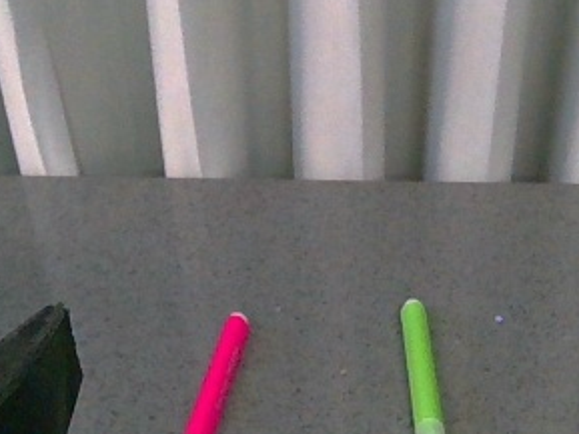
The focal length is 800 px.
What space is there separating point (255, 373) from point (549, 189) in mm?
312

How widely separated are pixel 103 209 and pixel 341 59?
0.729 ft

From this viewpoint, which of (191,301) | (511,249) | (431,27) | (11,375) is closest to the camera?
(11,375)

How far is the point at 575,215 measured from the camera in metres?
0.615

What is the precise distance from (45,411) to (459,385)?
1.299ft

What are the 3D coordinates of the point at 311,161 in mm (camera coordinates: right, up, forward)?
(19, 48, 674)

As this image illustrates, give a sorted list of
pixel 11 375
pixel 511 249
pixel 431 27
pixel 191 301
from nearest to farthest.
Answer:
pixel 11 375
pixel 191 301
pixel 511 249
pixel 431 27

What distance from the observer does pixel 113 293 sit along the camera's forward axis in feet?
1.801

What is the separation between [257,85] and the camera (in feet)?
2.194

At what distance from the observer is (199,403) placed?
44.5 cm

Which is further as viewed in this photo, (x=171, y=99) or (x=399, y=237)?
(x=171, y=99)

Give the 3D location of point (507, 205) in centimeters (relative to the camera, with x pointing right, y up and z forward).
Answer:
(17.4, 1.0, 62.9)

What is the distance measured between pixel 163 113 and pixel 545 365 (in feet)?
1.160

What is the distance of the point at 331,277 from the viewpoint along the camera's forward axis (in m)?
0.555

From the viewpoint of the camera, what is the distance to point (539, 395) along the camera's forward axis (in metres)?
0.454

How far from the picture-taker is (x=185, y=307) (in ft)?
1.749

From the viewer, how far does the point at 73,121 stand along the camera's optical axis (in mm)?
679

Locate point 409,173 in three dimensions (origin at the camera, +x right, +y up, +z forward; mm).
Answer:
(106, 39, 695)

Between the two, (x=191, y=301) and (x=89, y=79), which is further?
(x=89, y=79)

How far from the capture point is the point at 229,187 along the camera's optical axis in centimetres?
66.4

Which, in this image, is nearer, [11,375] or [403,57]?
[11,375]

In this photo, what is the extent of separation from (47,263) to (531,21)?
403 mm

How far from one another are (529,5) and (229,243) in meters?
0.288
